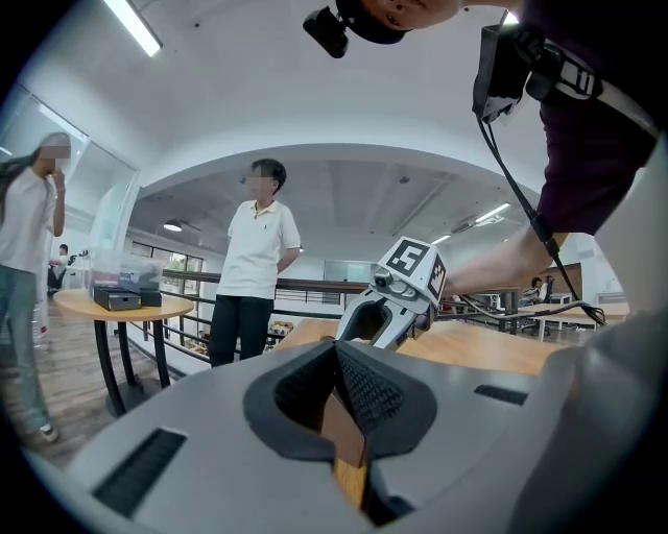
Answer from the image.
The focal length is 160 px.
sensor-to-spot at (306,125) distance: 49 inches
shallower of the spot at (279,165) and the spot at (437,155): the spot at (279,165)
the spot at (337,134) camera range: 47 inches
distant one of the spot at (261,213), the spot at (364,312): the spot at (261,213)
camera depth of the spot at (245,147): 49 inches
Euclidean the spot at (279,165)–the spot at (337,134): 31 inches
